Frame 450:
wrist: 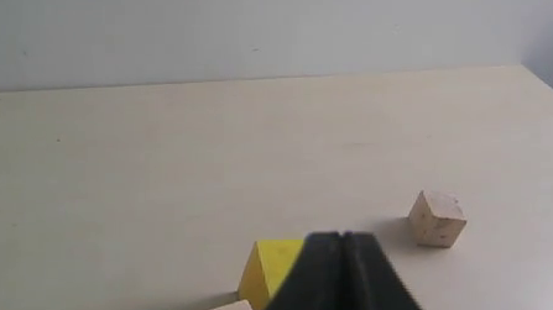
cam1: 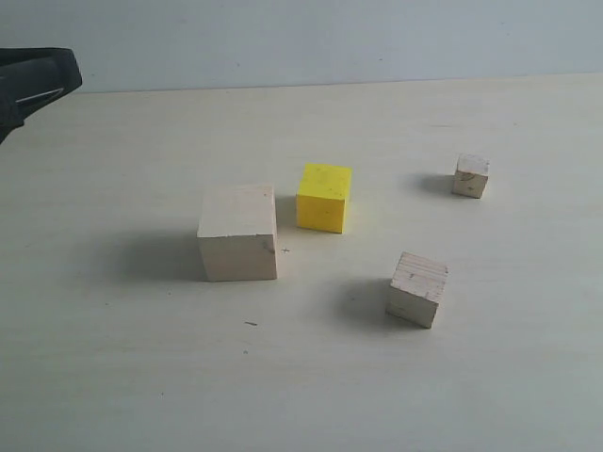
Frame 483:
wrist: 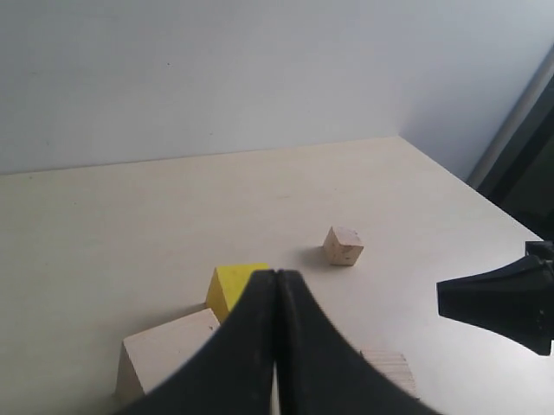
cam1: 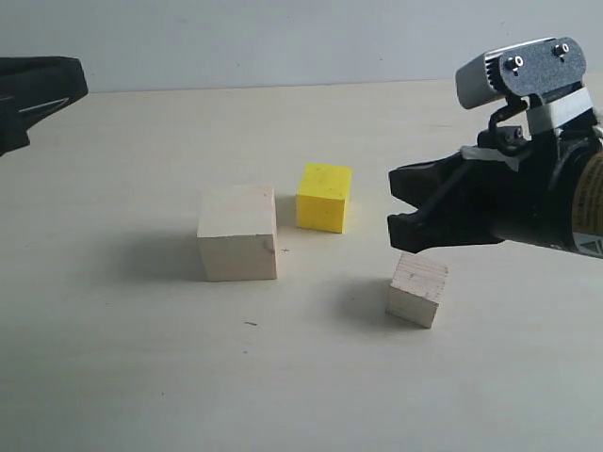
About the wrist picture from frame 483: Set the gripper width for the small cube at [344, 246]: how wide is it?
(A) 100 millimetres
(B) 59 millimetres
B
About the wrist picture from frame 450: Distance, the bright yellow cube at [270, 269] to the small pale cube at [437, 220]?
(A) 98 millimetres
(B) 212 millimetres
B
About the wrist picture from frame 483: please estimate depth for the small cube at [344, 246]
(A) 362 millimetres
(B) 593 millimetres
B
